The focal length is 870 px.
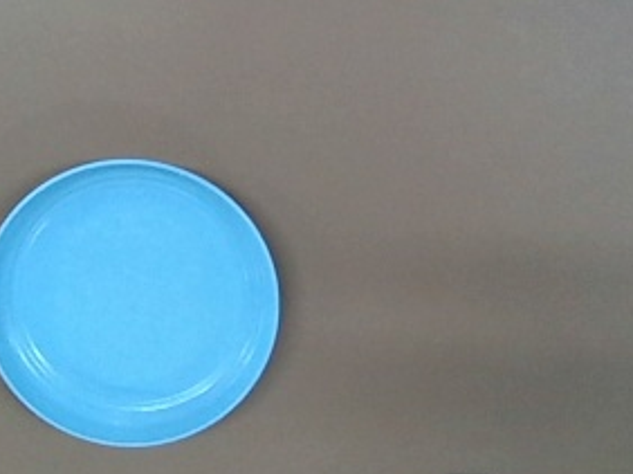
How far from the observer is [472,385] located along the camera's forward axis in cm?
63.6

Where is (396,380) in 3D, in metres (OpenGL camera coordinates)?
(0.055, -0.101, -0.630)

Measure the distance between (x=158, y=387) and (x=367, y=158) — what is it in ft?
0.707

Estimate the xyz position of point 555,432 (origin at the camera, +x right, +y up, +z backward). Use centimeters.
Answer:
(17.2, -14.0, -65.0)

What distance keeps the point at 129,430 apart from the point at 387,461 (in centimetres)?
18.7

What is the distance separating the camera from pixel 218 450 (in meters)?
0.630

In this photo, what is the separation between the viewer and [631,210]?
24.31 inches

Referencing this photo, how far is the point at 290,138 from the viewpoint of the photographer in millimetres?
583

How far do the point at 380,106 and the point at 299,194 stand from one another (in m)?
0.080

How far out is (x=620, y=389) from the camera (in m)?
0.648

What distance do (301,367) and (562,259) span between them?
19.7 centimetres

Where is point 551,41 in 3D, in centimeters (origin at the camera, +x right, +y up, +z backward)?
(15.6, 13.1, -58.5)

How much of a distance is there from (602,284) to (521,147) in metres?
0.116

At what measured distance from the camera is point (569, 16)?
0.582 m

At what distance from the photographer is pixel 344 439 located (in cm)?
63.7

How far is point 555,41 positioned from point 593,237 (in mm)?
139

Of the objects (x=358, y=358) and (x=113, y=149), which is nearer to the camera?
(x=113, y=149)

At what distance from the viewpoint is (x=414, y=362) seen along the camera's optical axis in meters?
0.628

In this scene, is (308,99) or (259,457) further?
(259,457)

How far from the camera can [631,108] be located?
0.601 m
